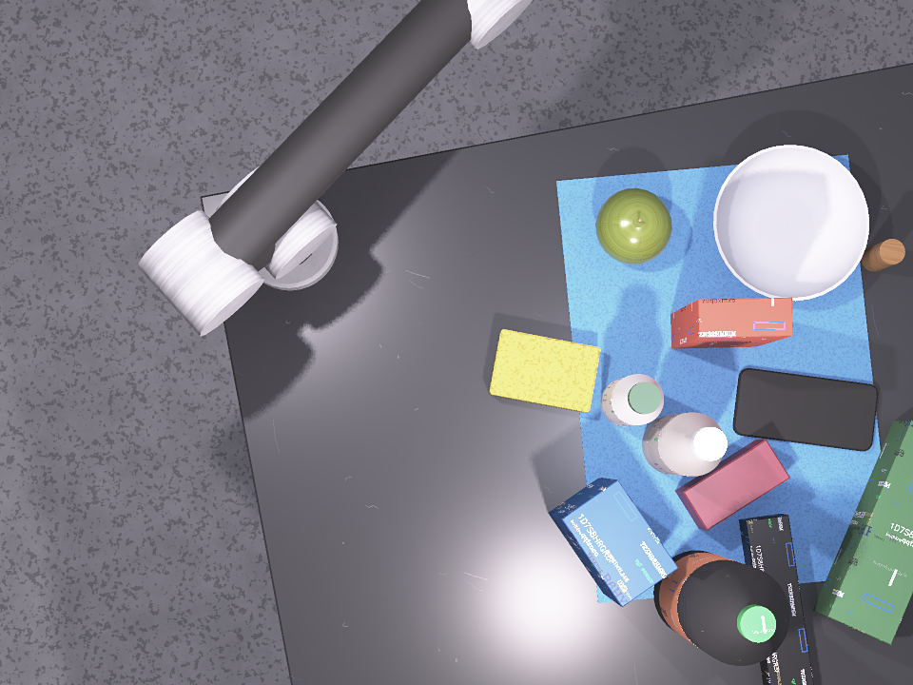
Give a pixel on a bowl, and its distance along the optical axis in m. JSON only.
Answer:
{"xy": [791, 223], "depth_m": 1.783}

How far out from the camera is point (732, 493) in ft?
5.625

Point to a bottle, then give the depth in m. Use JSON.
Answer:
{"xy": [724, 607], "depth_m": 1.491}

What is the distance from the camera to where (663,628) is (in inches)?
69.29

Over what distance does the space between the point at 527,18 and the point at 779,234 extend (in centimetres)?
77.4

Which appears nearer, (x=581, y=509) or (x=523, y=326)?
(x=581, y=509)

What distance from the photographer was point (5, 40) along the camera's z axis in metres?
2.414

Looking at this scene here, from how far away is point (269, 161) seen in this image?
1.539 metres

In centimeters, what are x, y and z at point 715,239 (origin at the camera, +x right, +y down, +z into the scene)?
(26.0, -10.3, 174.2)

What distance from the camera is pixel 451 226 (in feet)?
5.839

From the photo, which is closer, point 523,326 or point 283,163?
point 283,163

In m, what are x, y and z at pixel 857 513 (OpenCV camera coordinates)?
(0.406, 0.173, 1.760)

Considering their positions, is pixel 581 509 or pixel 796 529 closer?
pixel 581 509

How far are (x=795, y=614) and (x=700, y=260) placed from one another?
369 millimetres

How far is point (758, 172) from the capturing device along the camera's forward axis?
1773mm

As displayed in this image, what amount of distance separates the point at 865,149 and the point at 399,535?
622mm

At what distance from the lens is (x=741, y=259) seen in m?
1.770

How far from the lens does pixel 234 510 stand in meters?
2.382

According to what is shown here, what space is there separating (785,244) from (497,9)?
0.420m
